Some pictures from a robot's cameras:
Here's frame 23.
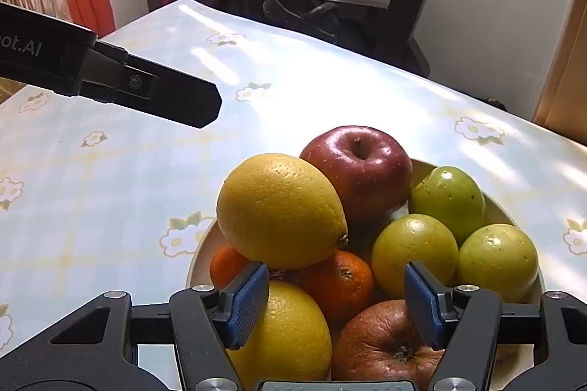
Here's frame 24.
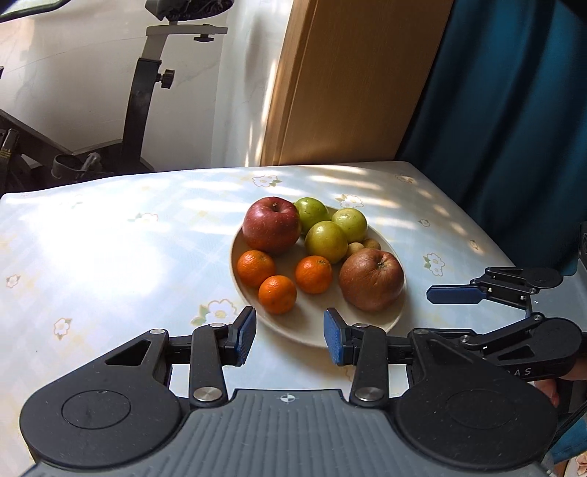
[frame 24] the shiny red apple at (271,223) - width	60 mm
